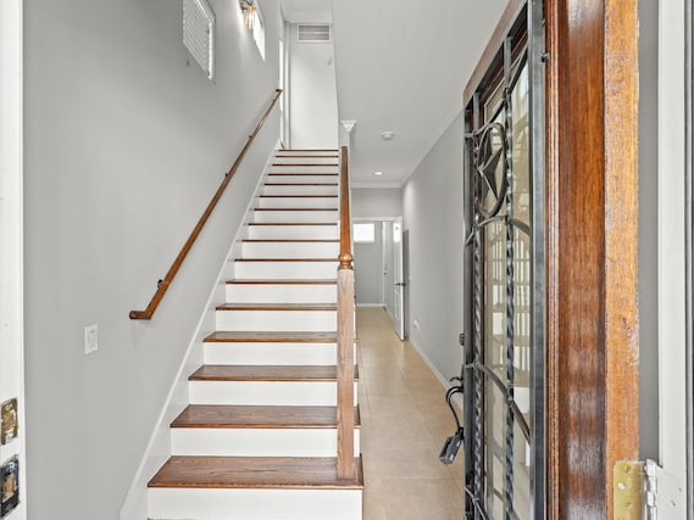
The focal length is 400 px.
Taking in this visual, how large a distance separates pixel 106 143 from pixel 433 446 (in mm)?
2722

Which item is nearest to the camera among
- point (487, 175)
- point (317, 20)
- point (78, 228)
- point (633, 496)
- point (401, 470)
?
point (633, 496)

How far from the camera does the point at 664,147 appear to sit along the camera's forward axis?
1.52 ft

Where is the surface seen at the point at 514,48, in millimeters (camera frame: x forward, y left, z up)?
(1009, -418, 532)

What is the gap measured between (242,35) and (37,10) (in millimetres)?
2862

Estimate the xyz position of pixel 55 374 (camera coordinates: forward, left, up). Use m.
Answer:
(1.31, 0.96, -0.38)

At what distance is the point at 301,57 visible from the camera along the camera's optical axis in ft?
21.9

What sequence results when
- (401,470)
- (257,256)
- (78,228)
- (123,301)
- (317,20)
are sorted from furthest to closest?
(317,20) → (257,256) → (401,470) → (123,301) → (78,228)

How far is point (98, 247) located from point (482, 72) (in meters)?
1.52

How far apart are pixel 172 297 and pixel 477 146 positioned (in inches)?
68.5

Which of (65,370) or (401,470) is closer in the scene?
(65,370)

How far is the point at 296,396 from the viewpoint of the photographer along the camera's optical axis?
2.29 m

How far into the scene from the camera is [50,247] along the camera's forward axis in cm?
129

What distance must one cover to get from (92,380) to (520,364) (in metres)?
1.49

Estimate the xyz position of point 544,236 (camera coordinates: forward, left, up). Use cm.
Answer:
(70, -34, 4)

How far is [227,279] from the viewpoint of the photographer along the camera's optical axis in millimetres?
3123

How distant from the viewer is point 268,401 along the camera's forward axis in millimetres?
2290

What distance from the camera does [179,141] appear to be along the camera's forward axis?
2363 mm

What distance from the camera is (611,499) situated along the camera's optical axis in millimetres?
521

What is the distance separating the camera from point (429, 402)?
3.73 metres

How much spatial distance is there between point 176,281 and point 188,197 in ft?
1.84

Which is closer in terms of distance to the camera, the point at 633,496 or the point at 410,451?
the point at 633,496

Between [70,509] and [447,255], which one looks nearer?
[70,509]
